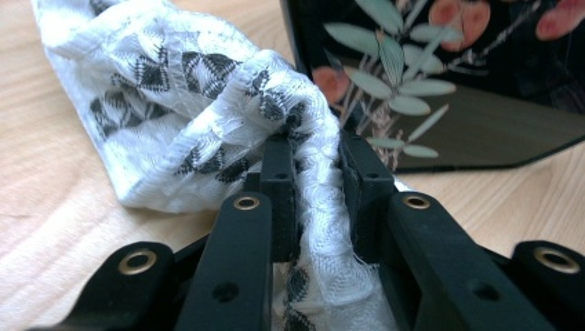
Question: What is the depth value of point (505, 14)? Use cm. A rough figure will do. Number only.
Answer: 8

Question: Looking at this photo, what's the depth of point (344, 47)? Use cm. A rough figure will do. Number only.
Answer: 8

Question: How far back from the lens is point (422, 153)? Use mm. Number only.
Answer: 131

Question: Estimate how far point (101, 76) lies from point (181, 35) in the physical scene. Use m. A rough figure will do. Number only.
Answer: 0.03

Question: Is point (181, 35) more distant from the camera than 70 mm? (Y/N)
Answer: Y

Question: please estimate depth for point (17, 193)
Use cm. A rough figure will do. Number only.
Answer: 10

